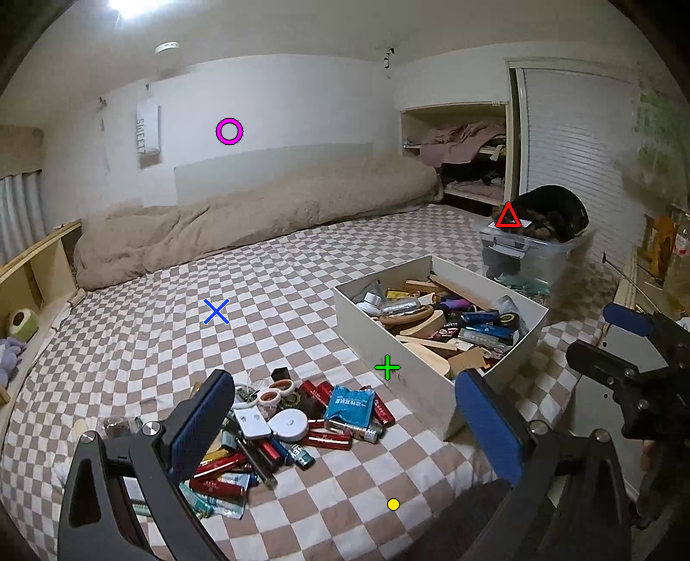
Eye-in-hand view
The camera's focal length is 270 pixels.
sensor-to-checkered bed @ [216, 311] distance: 64 cm
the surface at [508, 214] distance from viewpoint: 51 cm
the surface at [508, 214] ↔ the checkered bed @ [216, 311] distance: 76 cm
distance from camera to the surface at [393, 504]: 23 cm
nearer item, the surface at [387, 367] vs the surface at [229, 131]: The surface at [387, 367]
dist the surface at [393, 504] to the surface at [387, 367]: 20 cm
